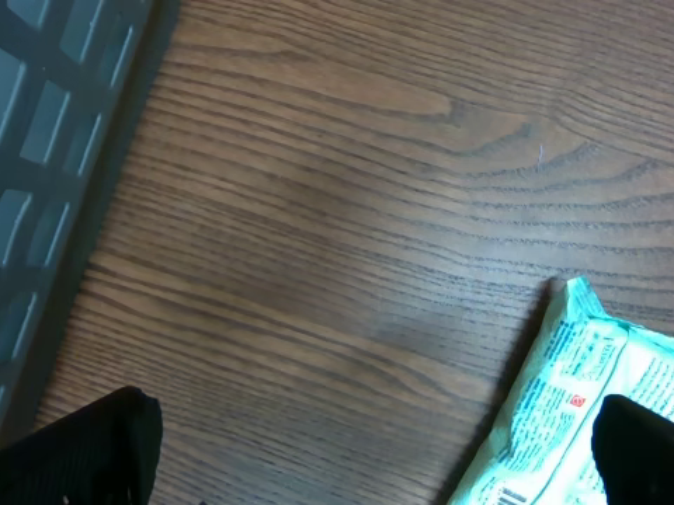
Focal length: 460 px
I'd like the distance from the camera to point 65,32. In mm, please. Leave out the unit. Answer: 151
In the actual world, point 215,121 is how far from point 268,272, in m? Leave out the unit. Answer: 0.08
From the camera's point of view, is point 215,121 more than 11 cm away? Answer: yep
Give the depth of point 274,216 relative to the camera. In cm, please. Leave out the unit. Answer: 22
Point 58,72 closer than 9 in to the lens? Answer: yep
